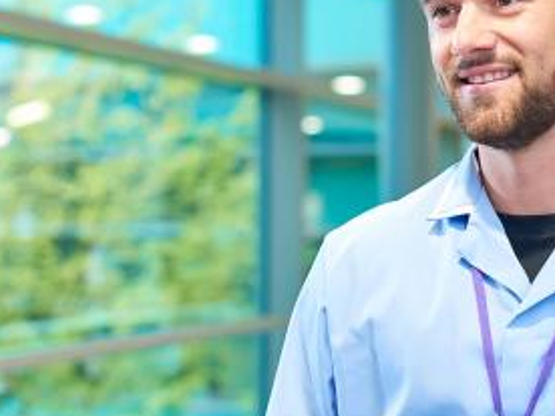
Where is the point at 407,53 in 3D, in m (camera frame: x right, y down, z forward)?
(0.57, -0.69, 6.75)

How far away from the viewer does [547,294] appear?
1720mm

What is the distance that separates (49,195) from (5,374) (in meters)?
0.69

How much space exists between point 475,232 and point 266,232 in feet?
18.1

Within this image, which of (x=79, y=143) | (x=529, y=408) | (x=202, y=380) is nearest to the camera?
(x=529, y=408)

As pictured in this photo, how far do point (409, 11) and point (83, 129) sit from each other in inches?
71.3

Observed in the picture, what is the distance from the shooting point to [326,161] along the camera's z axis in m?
7.80

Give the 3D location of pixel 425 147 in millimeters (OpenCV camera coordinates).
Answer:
(661, -271, 6825)

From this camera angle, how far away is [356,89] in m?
7.99

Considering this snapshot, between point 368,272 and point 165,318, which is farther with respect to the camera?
point 165,318

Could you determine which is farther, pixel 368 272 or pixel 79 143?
pixel 79 143

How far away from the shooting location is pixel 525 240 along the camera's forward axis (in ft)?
5.98

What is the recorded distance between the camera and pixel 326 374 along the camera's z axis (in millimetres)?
1832

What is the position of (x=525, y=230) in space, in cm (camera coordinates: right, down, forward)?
(30, 3, 183)

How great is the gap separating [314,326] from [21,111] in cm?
357

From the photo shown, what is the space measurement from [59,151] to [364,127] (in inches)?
116

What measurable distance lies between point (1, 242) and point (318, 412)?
3488 millimetres

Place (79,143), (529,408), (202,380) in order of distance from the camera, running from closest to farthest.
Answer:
(529,408) < (79,143) < (202,380)

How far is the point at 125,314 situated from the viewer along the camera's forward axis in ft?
19.7

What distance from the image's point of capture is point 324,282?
187 cm

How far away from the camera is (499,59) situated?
5.62 ft

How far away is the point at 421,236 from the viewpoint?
1.85m

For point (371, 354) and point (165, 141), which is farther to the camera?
point (165, 141)
